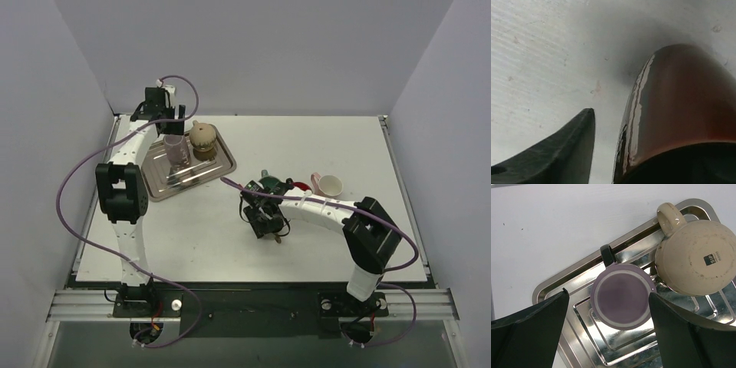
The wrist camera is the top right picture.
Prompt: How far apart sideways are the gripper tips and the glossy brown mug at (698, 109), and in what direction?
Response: 0.024 m to the right

